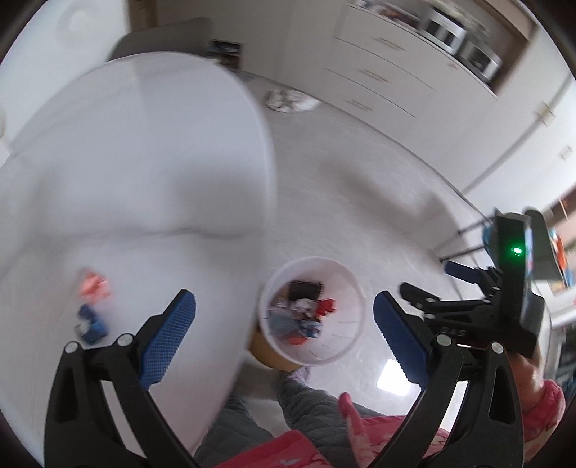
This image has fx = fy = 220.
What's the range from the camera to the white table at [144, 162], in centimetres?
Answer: Maybe 27.4 cm.
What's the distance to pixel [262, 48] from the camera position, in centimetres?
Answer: About 134.9 cm from the camera.
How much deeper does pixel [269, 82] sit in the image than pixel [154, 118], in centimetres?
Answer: Close to 131.1 cm.
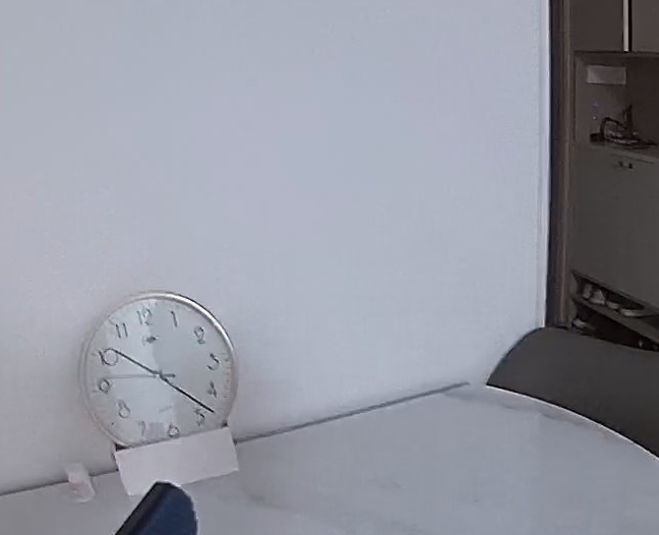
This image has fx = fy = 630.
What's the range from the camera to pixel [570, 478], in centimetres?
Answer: Maybe 84.8 cm.
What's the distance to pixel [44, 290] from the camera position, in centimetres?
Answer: About 88.9 cm from the camera.
